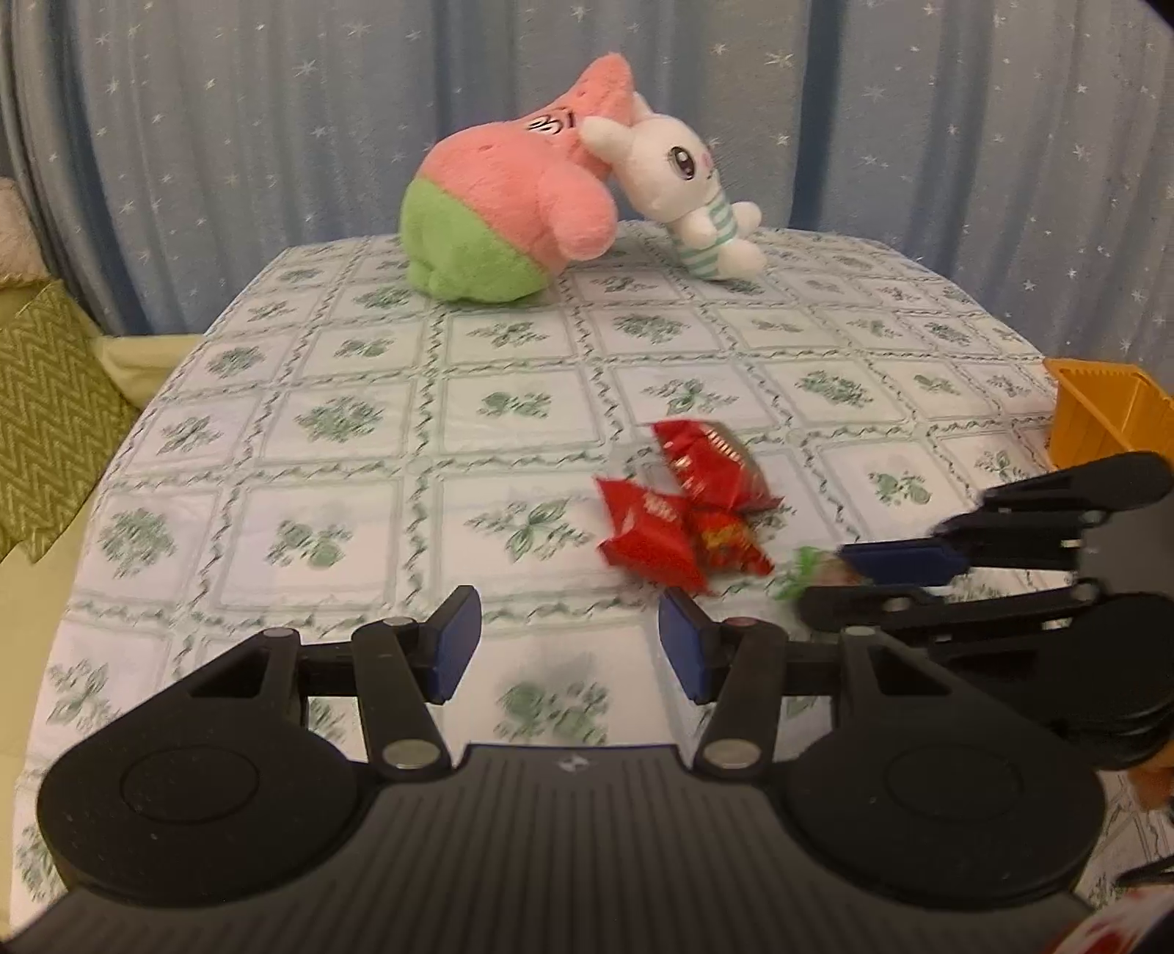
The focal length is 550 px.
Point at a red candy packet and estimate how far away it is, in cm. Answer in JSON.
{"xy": [711, 465], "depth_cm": 23.7}
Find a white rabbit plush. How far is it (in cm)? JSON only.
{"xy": [662, 164], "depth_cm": 38.0}
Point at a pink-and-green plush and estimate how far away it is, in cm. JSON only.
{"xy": [507, 203], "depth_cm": 34.4}
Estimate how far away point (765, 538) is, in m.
0.243
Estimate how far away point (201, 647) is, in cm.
18.3
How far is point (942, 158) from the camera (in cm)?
61.2
